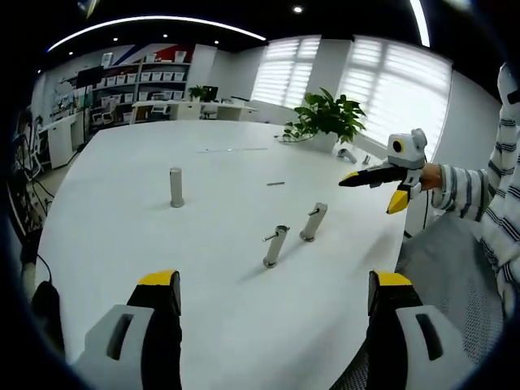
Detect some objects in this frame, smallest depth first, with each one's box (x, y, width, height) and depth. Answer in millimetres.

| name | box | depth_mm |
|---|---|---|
| small gray metal rod | [262, 225, 28, 43] | 189 |
| white desk | [39, 121, 366, 269] | 209 |
| small gray metal rod | [300, 202, 27, 40] | 252 |
| green potted plant | [281, 88, 85, 65] | 824 |
| white desk | [131, 100, 127, 24] | 2264 |
| green potted plant | [188, 85, 19, 17] | 2610 |
| white window blind | [252, 37, 68, 71] | 2988 |
| white storage bin | [139, 92, 10, 9] | 3037 |
| white storage bin | [162, 72, 11, 9] | 3171 |
| white storage bin | [173, 91, 11, 9] | 3717 |

